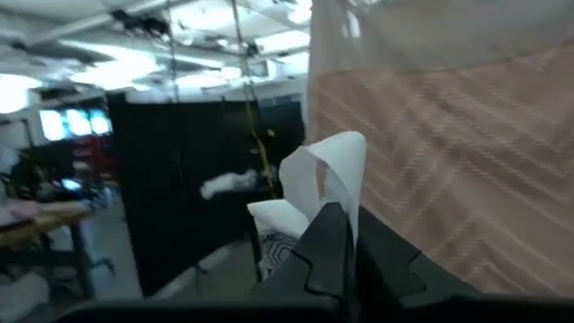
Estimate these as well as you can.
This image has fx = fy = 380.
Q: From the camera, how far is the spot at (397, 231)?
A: approximately 87.1 cm
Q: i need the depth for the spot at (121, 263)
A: approximately 388.5 cm
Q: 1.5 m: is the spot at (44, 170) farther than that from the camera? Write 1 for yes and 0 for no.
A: 1
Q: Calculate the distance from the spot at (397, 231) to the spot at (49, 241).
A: approximately 270.5 cm
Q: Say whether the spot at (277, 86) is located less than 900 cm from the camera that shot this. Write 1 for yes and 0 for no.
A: 1
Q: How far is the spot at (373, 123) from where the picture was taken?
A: approximately 84.6 cm
